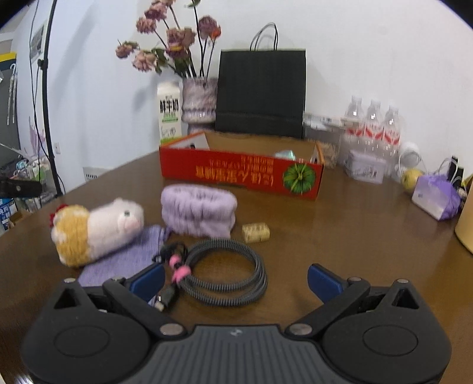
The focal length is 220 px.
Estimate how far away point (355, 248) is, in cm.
26.3
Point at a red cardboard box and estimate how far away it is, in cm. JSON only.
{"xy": [241, 174], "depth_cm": 40.0}
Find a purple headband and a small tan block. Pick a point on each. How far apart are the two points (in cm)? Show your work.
Purple headband: at (198, 209), depth ≈ 24.9 cm
Small tan block: at (255, 232), depth ≈ 27.1 cm
Difference in the image plane ≈ 7.2 cm
Depth difference = 27.1 - 24.9 = 2.2 cm
Distance = √(difference in the image plane² + depth difference²) = √(7.2² + 2.2²) = 7.5 cm
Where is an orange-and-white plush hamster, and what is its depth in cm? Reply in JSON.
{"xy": [94, 229], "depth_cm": 19.6}
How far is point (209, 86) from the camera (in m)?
0.57
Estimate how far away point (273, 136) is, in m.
0.57
